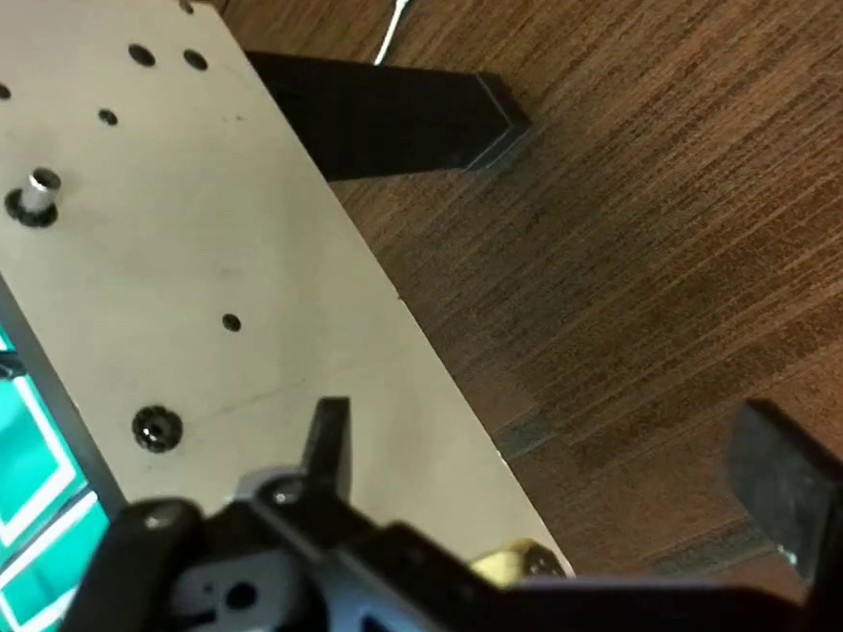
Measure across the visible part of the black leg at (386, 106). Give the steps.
Real size ≈ 13.2 cm
Endpoints: (381, 177), (390, 65)
Apparent size = √((390 − 381)² + (177 − 65)²) = 112 px
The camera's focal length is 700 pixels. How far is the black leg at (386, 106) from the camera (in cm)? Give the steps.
Distance = focal length × real size / apparent size = 700 × 13.2 / 112 = 82.5 cm
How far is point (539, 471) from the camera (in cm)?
113.7
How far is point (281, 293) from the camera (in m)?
0.492
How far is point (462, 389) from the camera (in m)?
1.185
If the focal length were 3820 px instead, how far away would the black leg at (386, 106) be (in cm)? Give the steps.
Distance = focal length × real size / apparent size = 3820 × 13.2 / 112 = 450.2 cm
